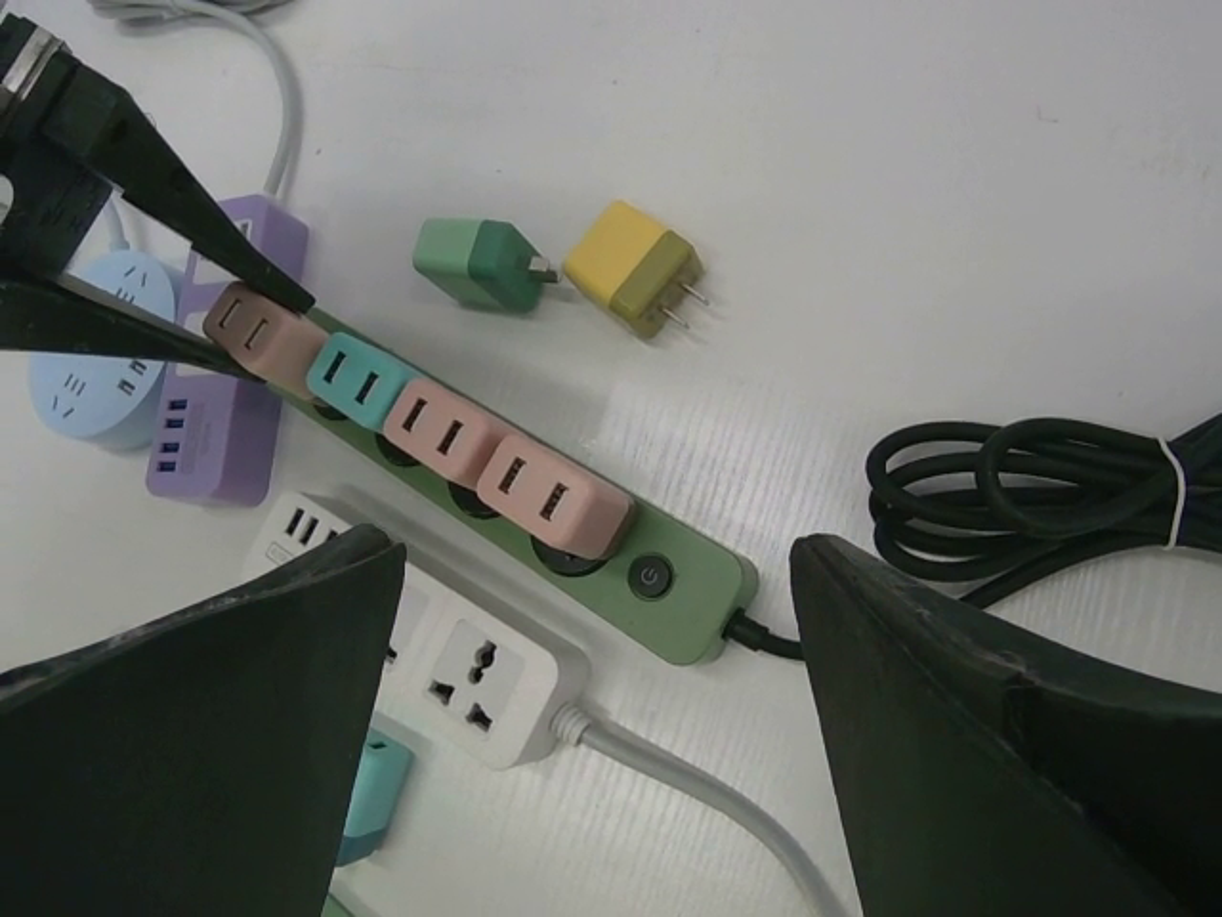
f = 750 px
Using the camera axes x right, y down, z forward, what are the x, y, z coordinates of the round blue socket hub in cm?
(-26.8, -2.8, 39.1)
Camera-frame coordinates of the white power strip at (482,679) (x right, y down, z forward), in cm?
(-4.7, 8.5, 28.2)
